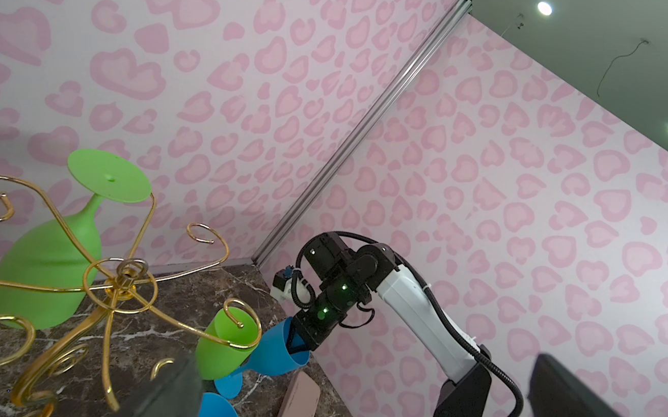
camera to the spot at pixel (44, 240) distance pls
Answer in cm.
36.7 cm
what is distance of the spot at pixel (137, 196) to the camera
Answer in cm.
36.8 cm
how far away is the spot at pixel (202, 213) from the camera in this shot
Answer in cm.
82.1 cm
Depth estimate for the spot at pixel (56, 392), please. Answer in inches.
21.0 in
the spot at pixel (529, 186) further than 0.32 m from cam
yes
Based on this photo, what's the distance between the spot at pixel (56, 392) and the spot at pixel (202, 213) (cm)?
37.7 cm
